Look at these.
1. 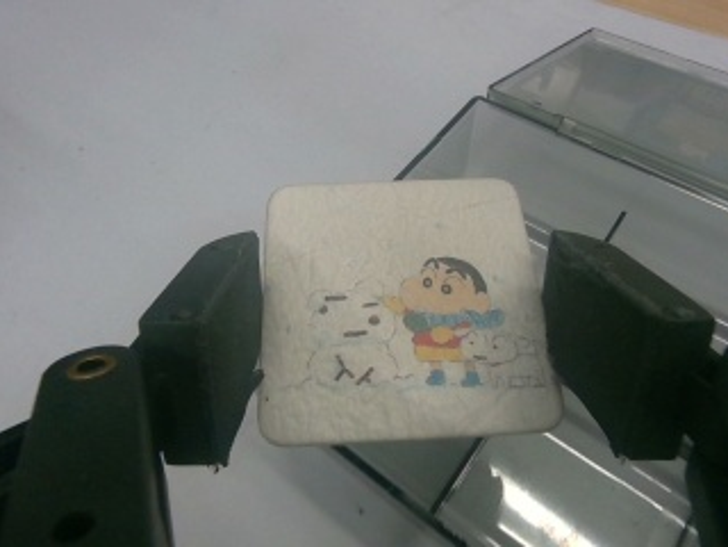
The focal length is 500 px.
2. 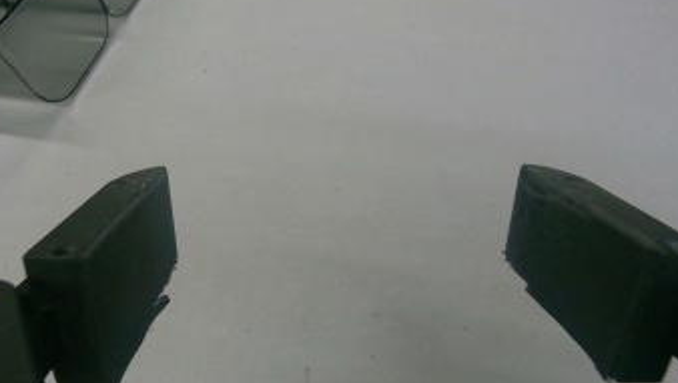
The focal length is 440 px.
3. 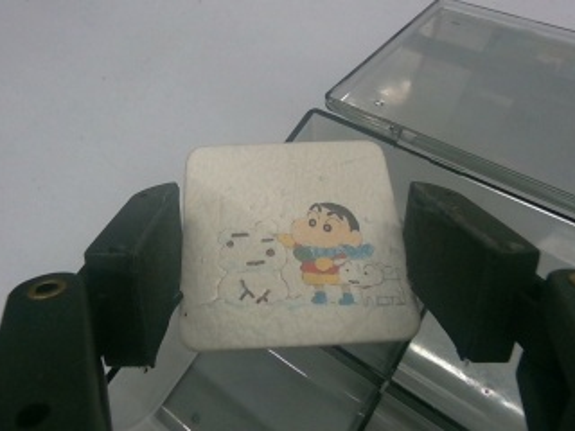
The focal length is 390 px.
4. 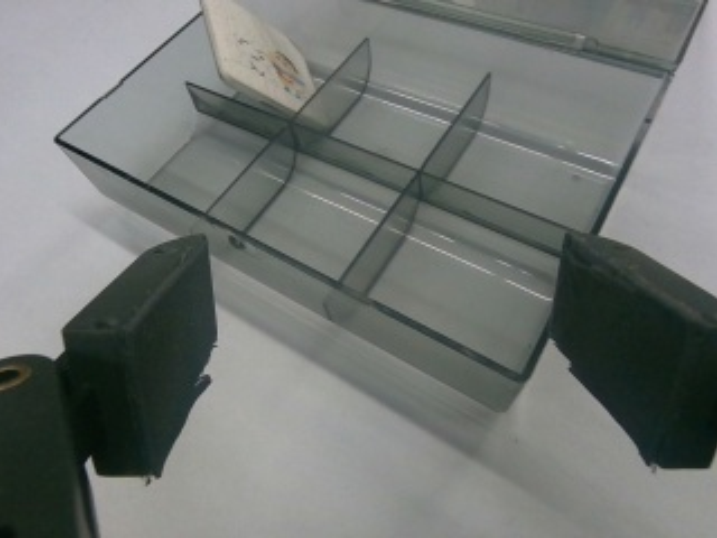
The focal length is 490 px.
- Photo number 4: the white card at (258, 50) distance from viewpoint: 20.6 cm
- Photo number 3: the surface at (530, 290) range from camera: 7.0 cm
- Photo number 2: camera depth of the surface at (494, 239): 15.4 cm
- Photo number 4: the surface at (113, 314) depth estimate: 6.7 cm
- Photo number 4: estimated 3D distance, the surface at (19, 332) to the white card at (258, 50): 15.0 cm
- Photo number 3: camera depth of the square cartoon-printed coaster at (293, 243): 8.9 cm
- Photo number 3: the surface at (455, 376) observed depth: 13.2 cm
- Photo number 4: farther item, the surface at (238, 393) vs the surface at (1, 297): the surface at (1, 297)
